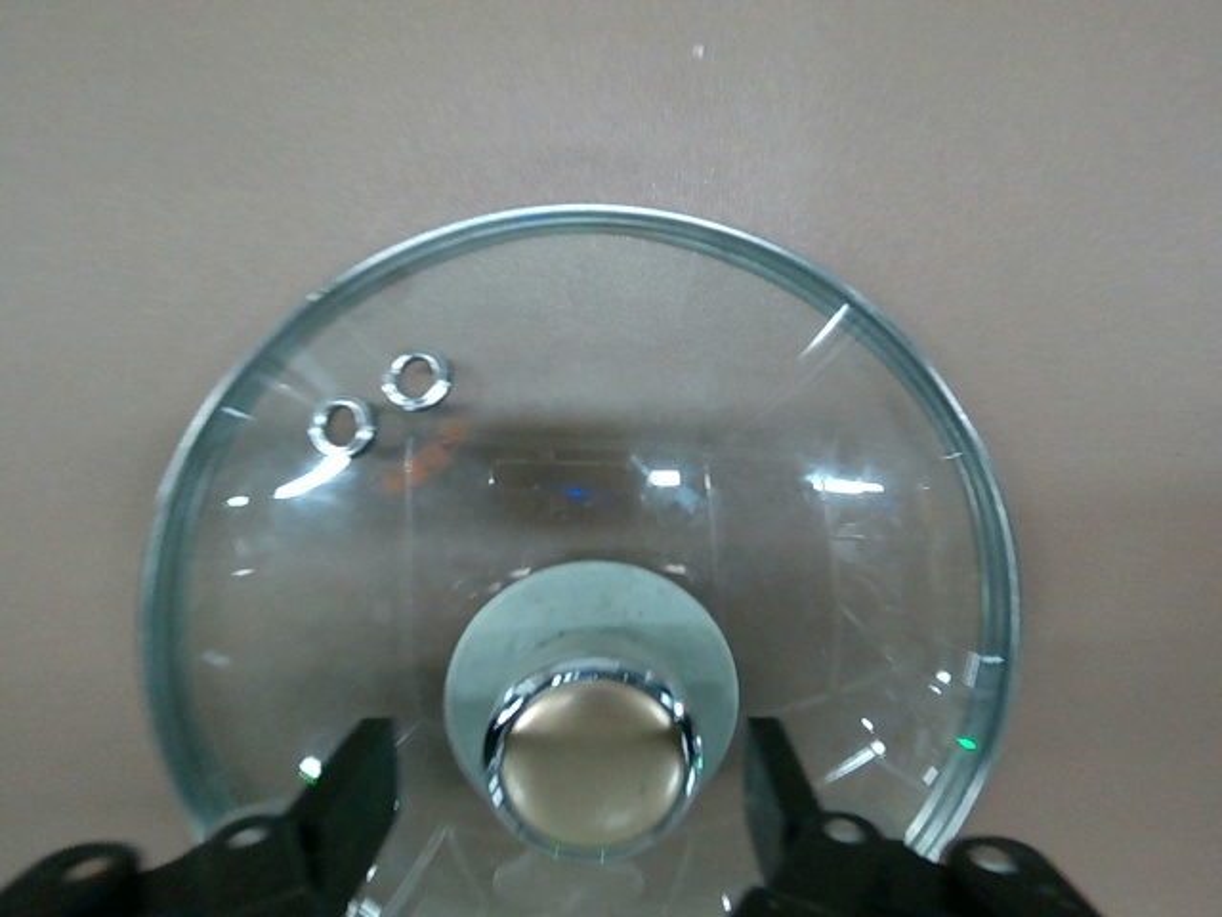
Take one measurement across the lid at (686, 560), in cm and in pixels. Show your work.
True size ≈ 23.7 cm
Edges: (147, 560), (1012, 560)
Size in pixels = 1012 - 147 = 865 px
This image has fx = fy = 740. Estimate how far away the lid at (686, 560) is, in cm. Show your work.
Depth = focal length × true size / size in pixels = 740 × 23.7 / 865 = 20.3 cm
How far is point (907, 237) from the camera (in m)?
0.195
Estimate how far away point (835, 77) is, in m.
0.188
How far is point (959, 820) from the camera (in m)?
0.217
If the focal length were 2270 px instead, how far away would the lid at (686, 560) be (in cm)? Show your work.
Depth = focal length × true size / size in pixels = 2270 × 23.7 / 865 = 62.2 cm
